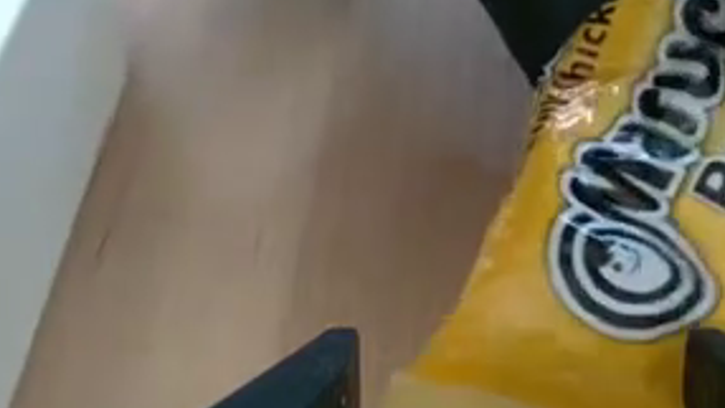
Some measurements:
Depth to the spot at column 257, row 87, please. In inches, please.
7.0
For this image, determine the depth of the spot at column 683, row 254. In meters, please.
0.114
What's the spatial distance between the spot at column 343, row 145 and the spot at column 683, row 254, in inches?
3.0
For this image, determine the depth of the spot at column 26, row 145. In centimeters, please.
13.3
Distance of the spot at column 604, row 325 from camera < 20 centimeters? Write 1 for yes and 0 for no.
1
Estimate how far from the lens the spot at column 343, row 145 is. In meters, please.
0.170
